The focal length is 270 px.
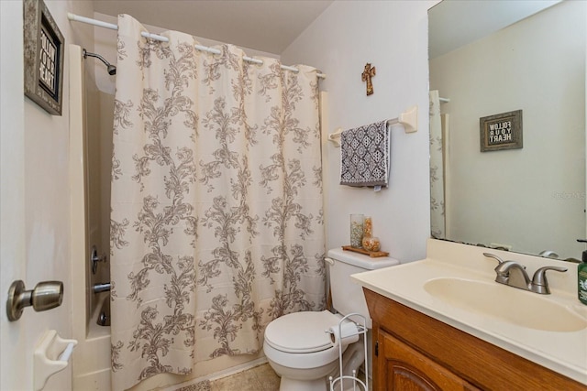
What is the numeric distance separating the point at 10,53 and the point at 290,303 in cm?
179

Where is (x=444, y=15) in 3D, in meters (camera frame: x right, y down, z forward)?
(0.67, -0.80, 1.21)

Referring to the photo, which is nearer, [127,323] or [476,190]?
[476,190]

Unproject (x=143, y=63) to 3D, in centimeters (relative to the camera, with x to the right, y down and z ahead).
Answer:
(-82, -73, 150)

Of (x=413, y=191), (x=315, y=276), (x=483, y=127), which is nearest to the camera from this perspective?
(x=483, y=127)

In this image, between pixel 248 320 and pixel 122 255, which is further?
pixel 248 320

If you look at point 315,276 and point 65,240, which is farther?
point 315,276

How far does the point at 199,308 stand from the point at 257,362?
0.56m

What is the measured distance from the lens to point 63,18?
1.21 m

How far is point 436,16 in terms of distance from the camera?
1.24 m

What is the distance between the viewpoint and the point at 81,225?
53.4 inches

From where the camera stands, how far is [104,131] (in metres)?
1.98

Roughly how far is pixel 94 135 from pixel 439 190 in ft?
6.81

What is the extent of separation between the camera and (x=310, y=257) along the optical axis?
1.92m

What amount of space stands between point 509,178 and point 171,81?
1.68 metres

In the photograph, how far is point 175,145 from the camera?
5.01 feet

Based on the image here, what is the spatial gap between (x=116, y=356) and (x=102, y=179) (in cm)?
122

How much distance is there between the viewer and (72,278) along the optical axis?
1334mm

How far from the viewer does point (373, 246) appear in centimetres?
150

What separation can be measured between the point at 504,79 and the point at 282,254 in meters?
1.43

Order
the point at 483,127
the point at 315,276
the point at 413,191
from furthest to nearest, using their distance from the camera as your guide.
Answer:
the point at 315,276
the point at 413,191
the point at 483,127

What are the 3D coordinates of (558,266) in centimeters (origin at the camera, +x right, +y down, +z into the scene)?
(83, 22, 86)

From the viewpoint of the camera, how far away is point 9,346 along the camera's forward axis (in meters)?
0.40
